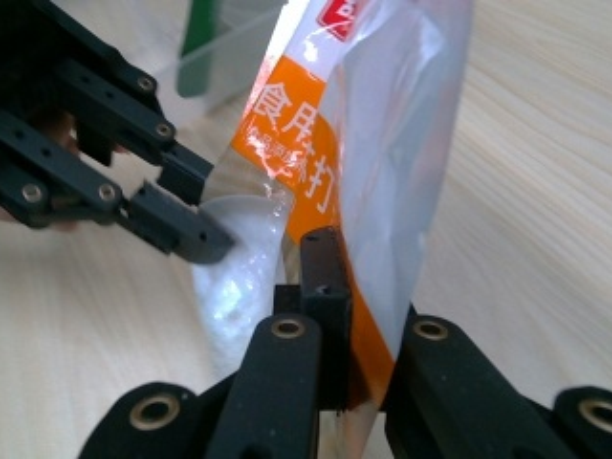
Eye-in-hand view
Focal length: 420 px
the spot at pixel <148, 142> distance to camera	17 cm
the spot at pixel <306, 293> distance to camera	8 cm
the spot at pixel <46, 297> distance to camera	24 cm
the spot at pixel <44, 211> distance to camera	14 cm
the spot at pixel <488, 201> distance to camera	23 cm
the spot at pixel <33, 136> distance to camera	14 cm
